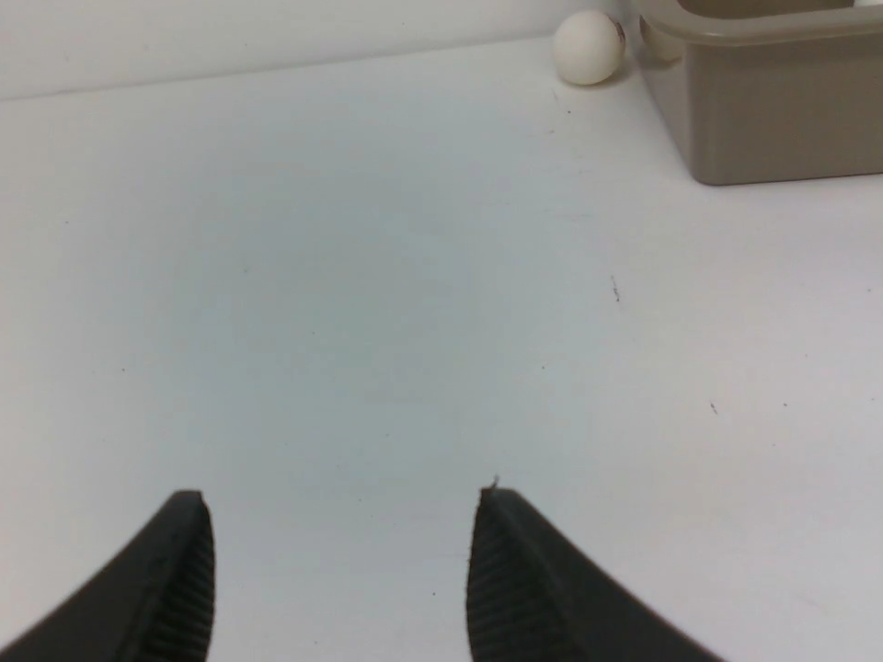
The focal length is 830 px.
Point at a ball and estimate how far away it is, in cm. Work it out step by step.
Position in the image: (588, 39)
Edges: (553, 47), (624, 47)
Size in pixels = 624 - 553 = 71 px
True size ≈ 3.9 cm
Depth = focal length × true size / size in pixels = 830 × 3.9 / 71 = 45.6 cm
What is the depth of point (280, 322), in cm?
37.7
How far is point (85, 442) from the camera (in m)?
0.336
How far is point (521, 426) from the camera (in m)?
0.312
